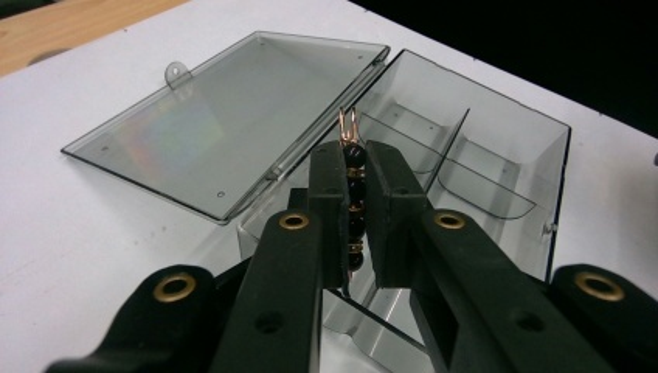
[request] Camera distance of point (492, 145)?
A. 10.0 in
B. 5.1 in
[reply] A
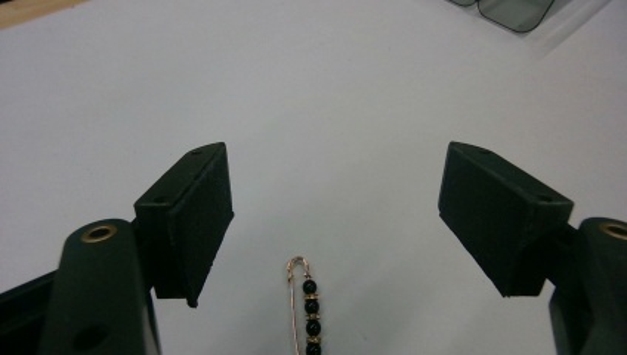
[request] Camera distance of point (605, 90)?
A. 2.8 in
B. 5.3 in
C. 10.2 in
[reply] C
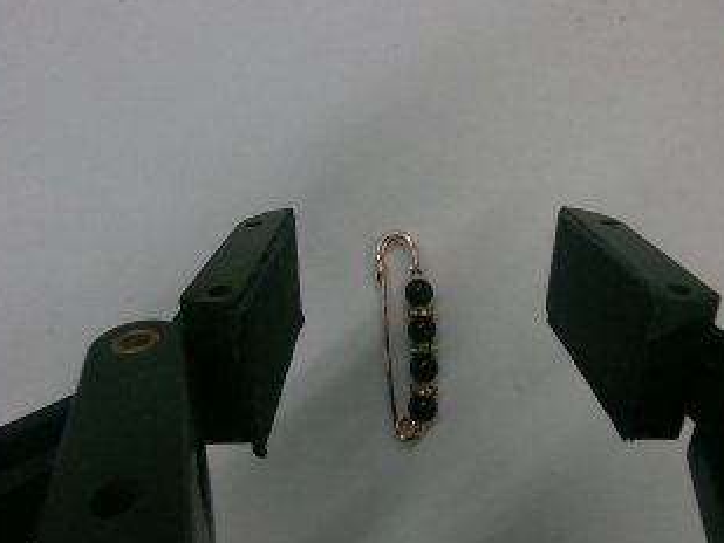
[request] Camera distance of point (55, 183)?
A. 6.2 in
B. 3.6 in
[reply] A
